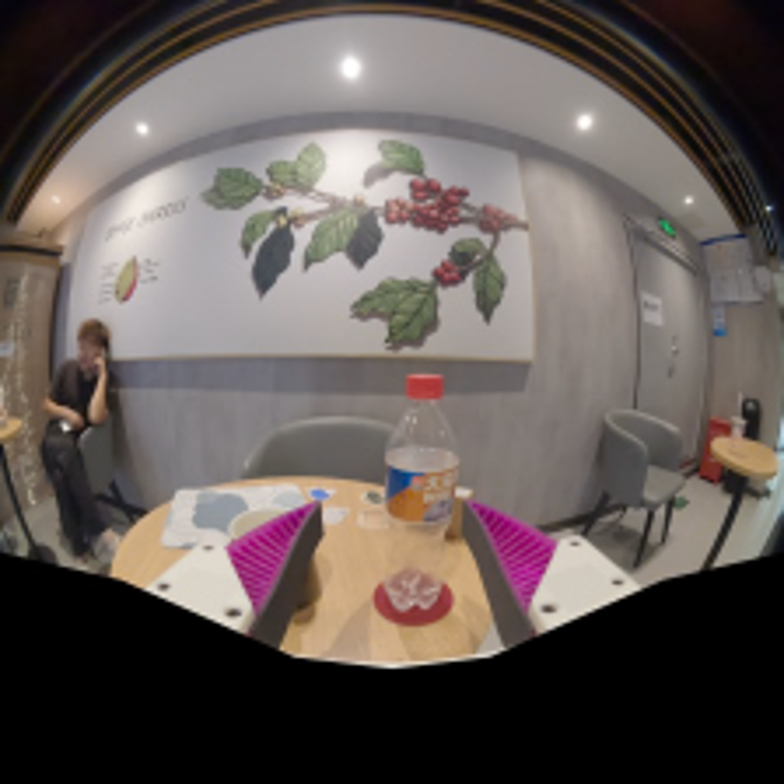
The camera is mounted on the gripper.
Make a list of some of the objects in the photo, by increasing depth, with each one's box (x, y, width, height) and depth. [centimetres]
clear plastic bottle: [385, 374, 73, 238], 22.3 cm
round wooden table: [112, 476, 382, 189], 24.1 cm
red round coaster: [374, 584, 81, 42], 27.9 cm
paper cup: [228, 508, 59, 31], 28.4 cm
patterned paper sheet: [161, 483, 147, 67], 40.1 cm
gray chair: [242, 416, 154, 67], 123.1 cm

